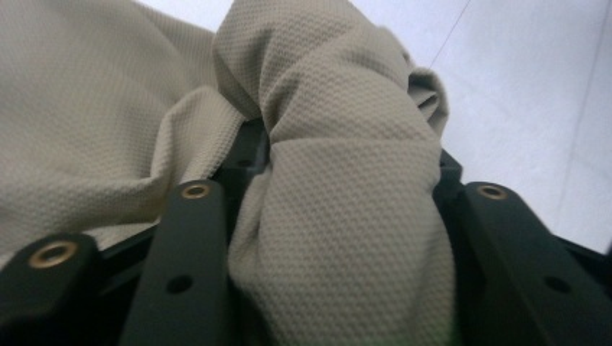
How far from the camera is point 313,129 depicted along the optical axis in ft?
0.238

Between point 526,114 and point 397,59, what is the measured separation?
0.447 ft

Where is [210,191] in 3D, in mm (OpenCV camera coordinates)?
(-23, 4, 75)

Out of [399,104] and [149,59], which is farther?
[149,59]

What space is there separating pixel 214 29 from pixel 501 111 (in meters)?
0.158

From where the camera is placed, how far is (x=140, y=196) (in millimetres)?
93

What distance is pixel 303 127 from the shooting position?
0.244 ft

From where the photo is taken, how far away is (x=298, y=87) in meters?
0.078

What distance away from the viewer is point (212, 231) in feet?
0.202

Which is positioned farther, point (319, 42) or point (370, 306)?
point (319, 42)

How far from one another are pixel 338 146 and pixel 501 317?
42mm

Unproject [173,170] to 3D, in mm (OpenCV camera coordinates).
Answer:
(-42, -1, 100)

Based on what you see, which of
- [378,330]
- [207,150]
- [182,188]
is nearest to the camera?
[378,330]

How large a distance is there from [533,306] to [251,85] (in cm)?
8.7

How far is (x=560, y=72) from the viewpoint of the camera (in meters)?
0.197

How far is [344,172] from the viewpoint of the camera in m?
0.066

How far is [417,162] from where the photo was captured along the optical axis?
68 mm
